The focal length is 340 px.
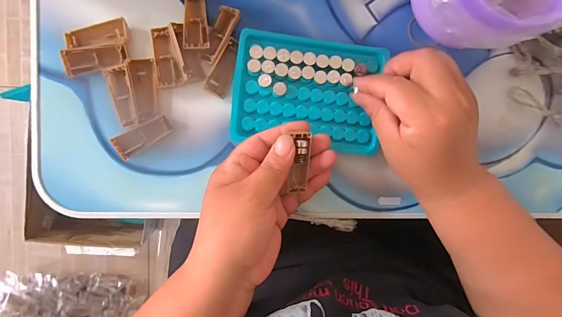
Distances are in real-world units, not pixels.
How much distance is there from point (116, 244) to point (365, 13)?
0.64 meters

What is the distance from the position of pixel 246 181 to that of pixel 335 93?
4.72 inches

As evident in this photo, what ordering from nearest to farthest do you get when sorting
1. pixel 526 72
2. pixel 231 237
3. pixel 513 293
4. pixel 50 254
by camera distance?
pixel 231 237 → pixel 513 293 → pixel 526 72 → pixel 50 254

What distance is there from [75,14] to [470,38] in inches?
12.70

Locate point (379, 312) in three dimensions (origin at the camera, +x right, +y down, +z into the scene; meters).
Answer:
(0.077, 0.120, 0.264)

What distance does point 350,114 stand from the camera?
304mm

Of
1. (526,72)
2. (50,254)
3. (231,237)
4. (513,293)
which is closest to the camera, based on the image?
(231,237)

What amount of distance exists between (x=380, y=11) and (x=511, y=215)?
0.682 ft

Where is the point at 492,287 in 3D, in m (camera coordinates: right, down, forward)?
(0.179, 0.110, 0.286)

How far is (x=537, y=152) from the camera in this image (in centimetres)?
33.9

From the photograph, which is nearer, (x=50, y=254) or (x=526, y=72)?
(x=526, y=72)

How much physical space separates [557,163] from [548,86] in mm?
78

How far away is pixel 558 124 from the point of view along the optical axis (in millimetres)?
333

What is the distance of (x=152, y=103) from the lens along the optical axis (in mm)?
290

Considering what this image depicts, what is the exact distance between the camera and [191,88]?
0.30 m

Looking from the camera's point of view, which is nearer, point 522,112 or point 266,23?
point 266,23

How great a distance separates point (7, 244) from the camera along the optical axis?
77.6 centimetres

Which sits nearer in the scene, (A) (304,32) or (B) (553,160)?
(A) (304,32)

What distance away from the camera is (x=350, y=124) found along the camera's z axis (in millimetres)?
304

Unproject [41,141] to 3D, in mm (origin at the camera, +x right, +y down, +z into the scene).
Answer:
(-201, -14, 284)

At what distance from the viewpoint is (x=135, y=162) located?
293 mm

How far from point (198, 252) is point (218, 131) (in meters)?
0.11

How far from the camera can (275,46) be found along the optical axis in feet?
0.97
